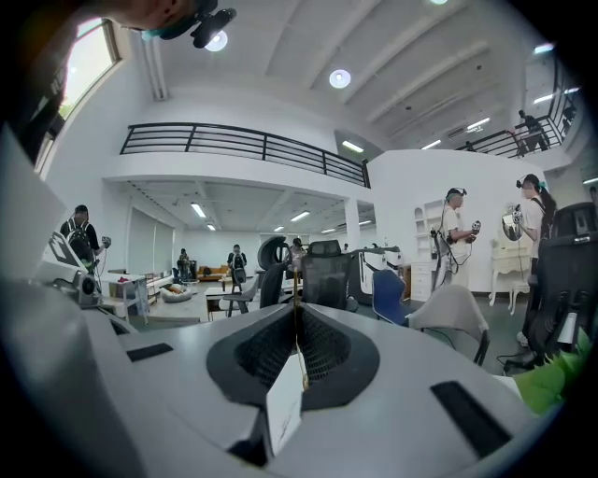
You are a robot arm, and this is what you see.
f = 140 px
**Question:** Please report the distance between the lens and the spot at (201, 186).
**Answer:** approximately 232.9 centimetres

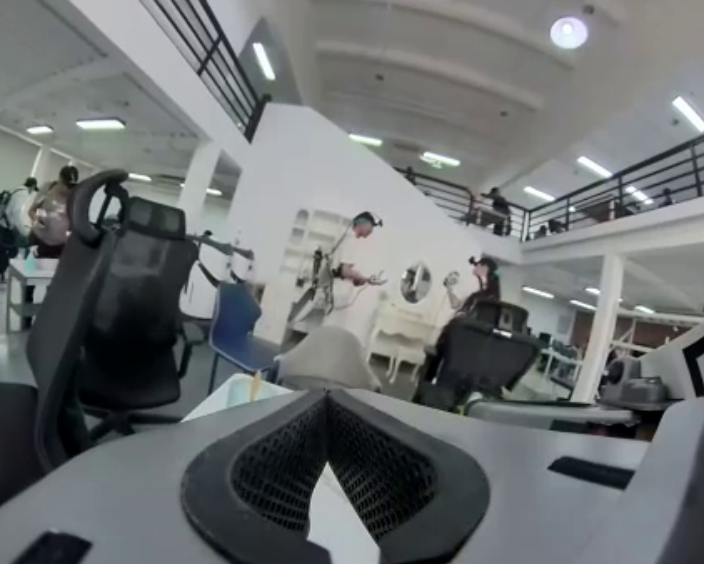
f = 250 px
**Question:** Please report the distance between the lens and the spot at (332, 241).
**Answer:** approximately 338.7 centimetres

